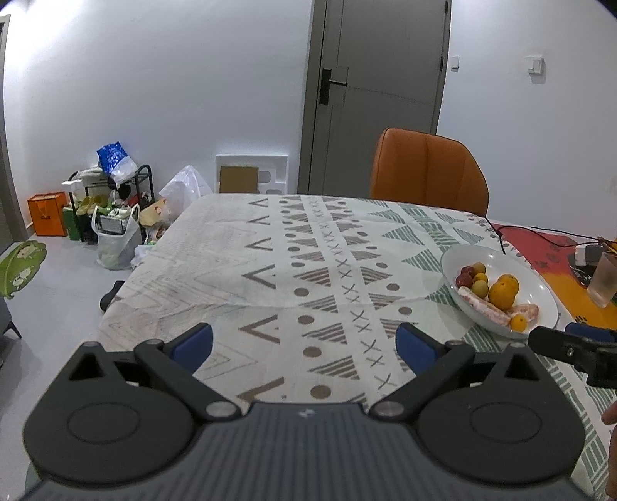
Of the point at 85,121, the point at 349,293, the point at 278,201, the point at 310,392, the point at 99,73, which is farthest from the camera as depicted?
the point at 85,121

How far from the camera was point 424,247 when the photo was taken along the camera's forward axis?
469 millimetres

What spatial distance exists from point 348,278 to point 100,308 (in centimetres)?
141.3

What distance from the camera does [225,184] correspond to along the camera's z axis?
5.657 feet

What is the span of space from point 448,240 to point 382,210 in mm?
158

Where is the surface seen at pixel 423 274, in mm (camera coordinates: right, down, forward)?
(175, 25, 403)

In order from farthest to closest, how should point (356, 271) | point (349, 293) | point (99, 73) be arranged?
1. point (99, 73)
2. point (356, 271)
3. point (349, 293)

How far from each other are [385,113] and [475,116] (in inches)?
22.83

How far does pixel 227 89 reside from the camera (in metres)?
1.460

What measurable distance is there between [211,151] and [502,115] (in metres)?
1.672

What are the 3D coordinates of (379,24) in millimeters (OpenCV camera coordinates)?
(448, -1424, 1275)

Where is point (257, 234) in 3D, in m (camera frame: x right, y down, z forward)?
(-0.078, -0.036, 0.461)

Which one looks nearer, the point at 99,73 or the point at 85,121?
the point at 99,73

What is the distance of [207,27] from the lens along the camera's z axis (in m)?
1.219

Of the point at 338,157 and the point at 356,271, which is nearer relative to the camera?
the point at 356,271

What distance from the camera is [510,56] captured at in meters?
0.837

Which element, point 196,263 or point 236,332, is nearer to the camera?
point 236,332

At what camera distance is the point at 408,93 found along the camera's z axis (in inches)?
60.08

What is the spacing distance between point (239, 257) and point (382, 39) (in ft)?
5.652

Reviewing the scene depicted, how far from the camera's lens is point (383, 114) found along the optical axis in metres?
1.604

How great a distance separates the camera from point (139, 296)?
1.012 feet

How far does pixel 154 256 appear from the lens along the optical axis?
38.6cm

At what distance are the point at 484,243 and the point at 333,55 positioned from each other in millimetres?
1470
